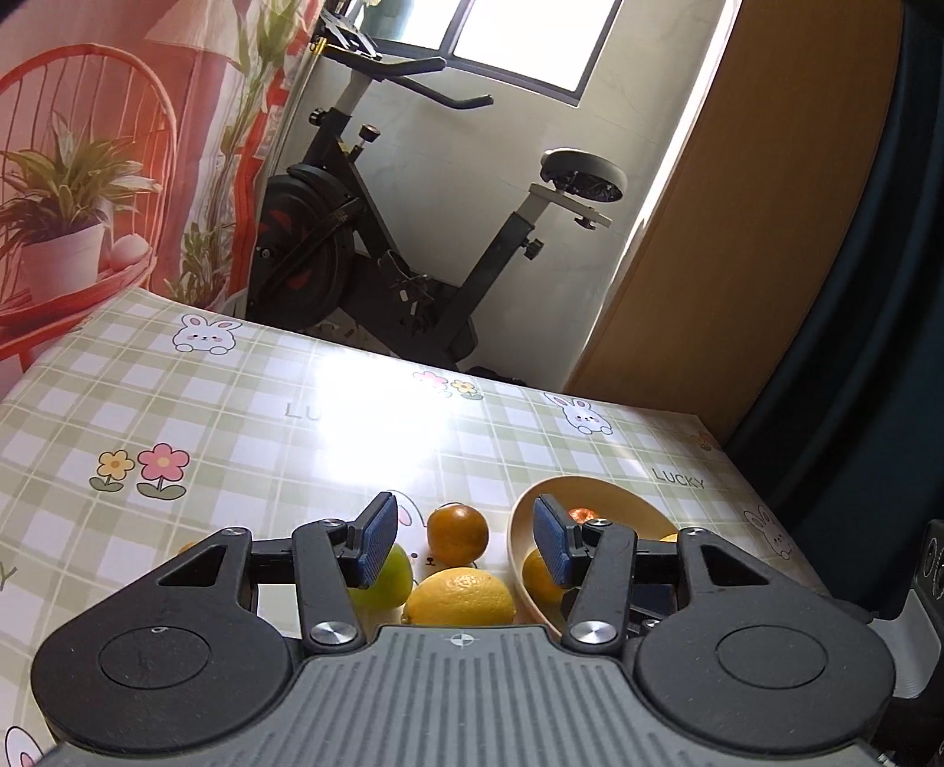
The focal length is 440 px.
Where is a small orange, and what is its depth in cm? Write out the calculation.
Location: (457, 528)
Edges: (426, 535), (488, 535)
Apparent span = 488 - 426 = 62 px
True span ≈ 4.1 cm
Distance = focal length * true span / apparent span = 440 * 4.1 / 62 = 29.1 cm
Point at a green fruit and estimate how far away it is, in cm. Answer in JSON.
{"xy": [391, 587], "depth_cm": 23.1}
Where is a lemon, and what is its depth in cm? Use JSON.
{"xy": [460, 595], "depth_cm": 21.7}
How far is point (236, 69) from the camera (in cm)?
54.5
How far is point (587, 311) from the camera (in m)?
1.34
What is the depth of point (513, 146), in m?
1.13
